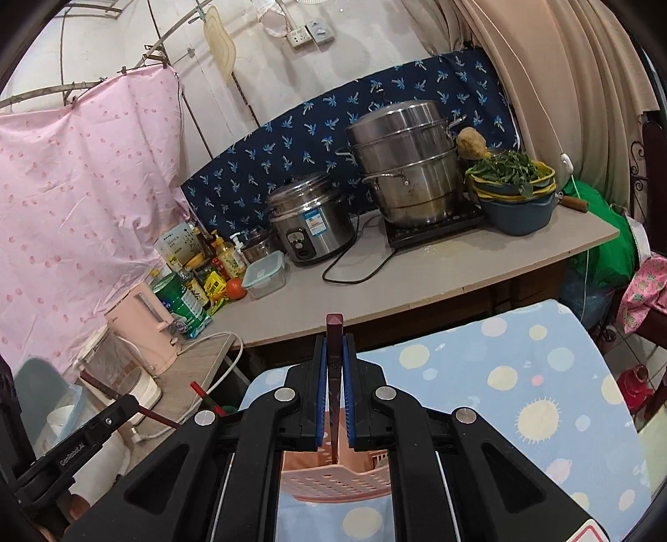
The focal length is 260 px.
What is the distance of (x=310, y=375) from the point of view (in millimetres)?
89

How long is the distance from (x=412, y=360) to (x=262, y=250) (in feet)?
2.517

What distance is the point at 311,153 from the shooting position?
3.005ft

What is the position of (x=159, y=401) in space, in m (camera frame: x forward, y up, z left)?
(0.485, -0.306, 0.444)

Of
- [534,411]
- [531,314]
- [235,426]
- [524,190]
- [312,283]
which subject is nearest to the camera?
[235,426]

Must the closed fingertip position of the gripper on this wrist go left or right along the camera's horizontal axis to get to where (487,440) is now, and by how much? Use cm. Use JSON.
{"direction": "right", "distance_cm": 3.9}

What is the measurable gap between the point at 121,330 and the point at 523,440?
34.54 inches

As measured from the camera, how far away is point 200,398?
44.4cm

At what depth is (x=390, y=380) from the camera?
0.406m

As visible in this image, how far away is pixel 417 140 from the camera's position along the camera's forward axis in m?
0.532

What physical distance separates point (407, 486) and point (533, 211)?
0.639m

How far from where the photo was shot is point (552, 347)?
0.957 feet

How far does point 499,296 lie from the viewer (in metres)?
0.620

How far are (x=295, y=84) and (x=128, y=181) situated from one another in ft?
2.631

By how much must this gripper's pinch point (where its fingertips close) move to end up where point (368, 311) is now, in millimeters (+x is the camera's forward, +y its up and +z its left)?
(409, -29, -68)

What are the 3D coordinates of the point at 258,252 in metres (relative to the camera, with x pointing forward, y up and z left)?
(1.008, 0.113, 0.309)

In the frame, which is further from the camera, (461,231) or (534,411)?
(461,231)

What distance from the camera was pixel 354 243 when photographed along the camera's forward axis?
0.870m

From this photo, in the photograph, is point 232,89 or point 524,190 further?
point 232,89

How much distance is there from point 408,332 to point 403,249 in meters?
0.225

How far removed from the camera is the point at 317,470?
0.183 metres

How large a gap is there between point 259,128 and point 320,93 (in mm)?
296

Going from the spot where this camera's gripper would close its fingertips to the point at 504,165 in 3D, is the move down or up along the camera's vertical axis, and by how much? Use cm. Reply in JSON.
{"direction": "up", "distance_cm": 29.2}

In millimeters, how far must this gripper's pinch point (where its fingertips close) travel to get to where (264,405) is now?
64

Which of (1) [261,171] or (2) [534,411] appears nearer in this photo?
(2) [534,411]

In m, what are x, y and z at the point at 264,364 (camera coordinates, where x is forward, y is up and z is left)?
(0.818, -0.285, 0.239)

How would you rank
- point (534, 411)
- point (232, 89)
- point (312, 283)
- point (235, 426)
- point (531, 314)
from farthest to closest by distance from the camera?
point (232, 89), point (312, 283), point (531, 314), point (534, 411), point (235, 426)
